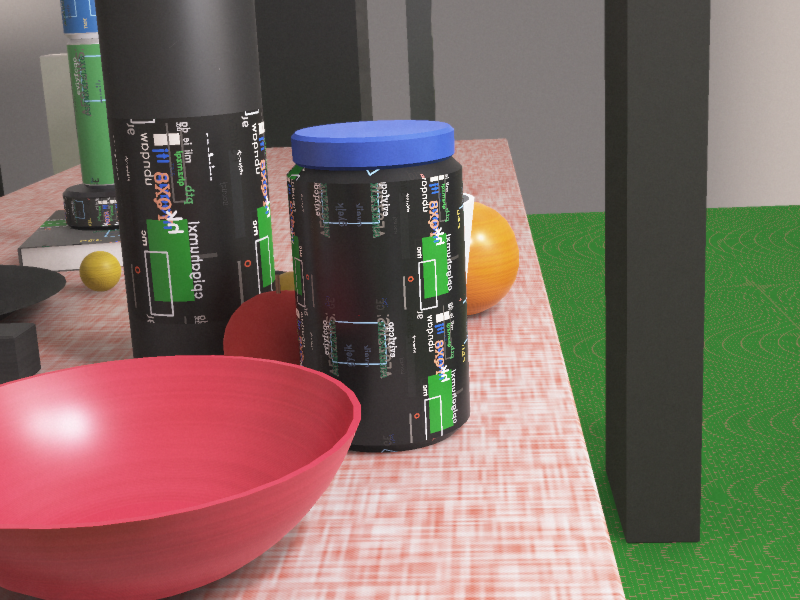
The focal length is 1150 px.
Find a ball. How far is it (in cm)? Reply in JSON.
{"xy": [100, 271], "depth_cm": 89.2}
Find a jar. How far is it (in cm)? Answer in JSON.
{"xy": [383, 274], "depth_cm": 52.6}
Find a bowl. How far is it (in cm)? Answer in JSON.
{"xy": [160, 464], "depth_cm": 51.8}
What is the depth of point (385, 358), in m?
0.54
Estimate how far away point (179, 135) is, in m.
0.62
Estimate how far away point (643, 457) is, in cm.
194.5
